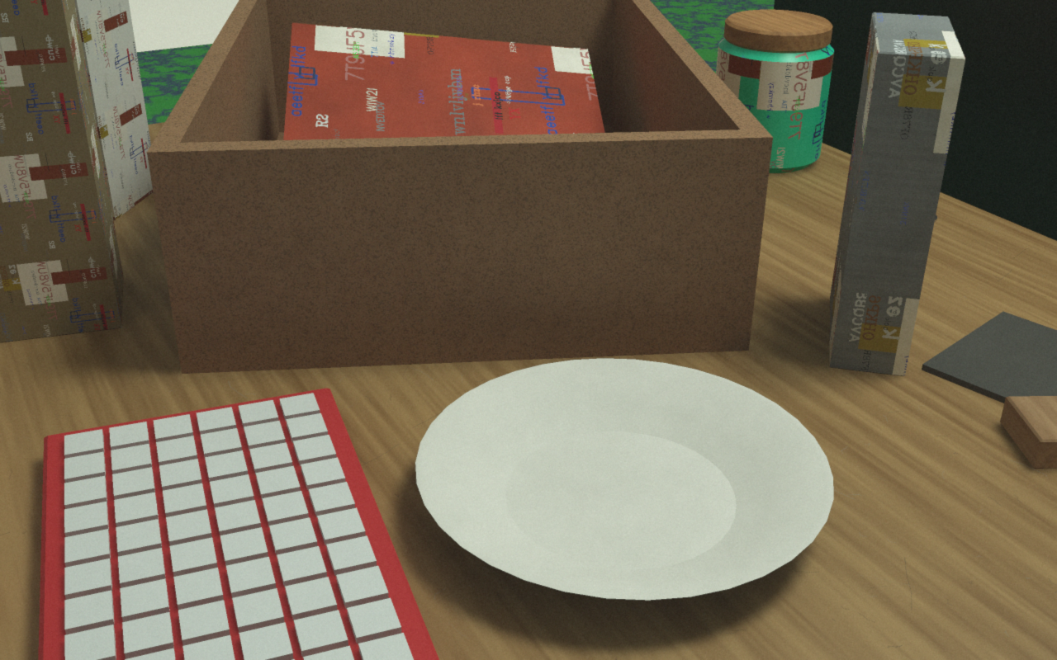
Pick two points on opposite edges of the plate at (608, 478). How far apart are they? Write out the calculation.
Real size ≈ 17.2 cm
Opposite edges: (416, 472), (833, 486)
Size in the image = √((833 - 416)² + (486 - 472)²) = 417 px
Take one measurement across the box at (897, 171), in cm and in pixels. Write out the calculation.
Real size ≈ 18.3 cm
Opposite edges: (868, 371), (921, 14)
Size in the image = √((921 - 868)² + (371 - 14)²) = 361 px
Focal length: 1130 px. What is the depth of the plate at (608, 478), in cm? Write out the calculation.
Depth = focal length × real size / size in the image = 1130 × 17.2 / 417 = 46.6 cm
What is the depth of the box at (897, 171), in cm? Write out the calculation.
Depth = focal length × real size / size in the image = 1130 × 18.3 / 361 = 57.3 cm
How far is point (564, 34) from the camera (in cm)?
90.9
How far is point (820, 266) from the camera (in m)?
0.708
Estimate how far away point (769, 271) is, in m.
0.701
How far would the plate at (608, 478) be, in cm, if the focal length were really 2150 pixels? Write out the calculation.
Depth = focal length × real size / size in the image = 2150 × 17.2 / 417 = 88.7 cm
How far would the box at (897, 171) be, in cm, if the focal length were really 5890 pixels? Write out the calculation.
Depth = focal length × real size / size in the image = 5890 × 18.3 / 361 = 298.6 cm
